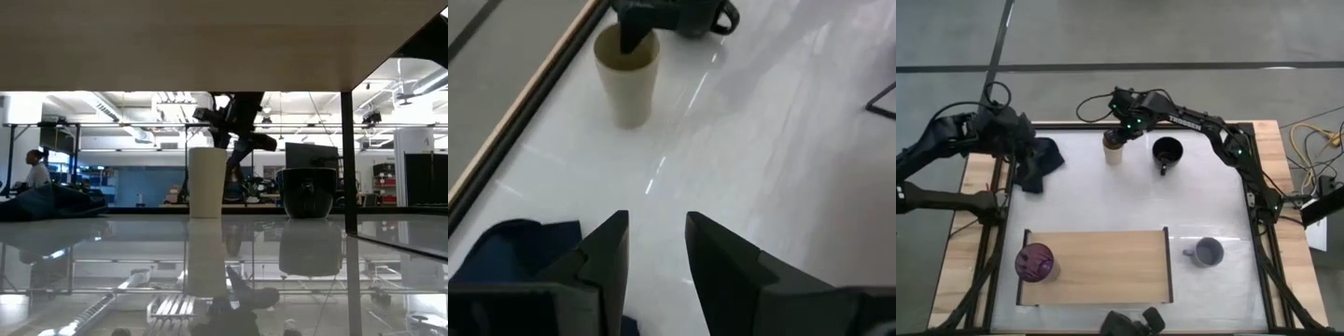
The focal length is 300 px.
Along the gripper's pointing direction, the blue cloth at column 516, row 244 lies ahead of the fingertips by 22 cm.
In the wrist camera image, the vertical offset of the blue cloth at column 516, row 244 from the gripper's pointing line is 15 cm down.
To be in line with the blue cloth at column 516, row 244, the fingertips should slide 15 cm to the left.
